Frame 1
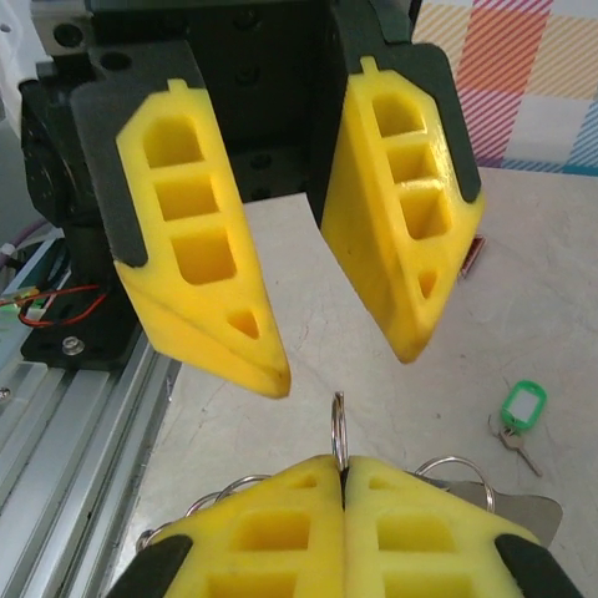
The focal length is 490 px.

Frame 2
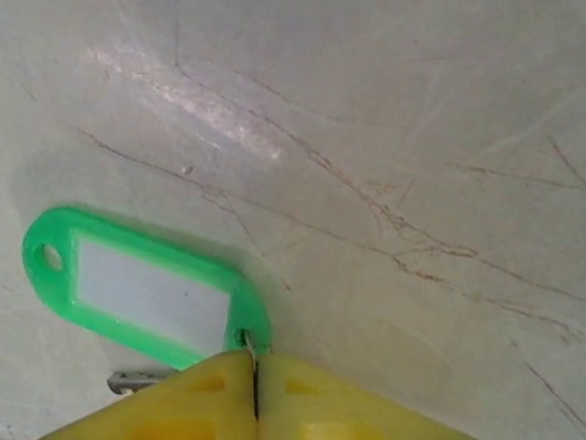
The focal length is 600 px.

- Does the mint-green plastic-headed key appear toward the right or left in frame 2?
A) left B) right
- A)
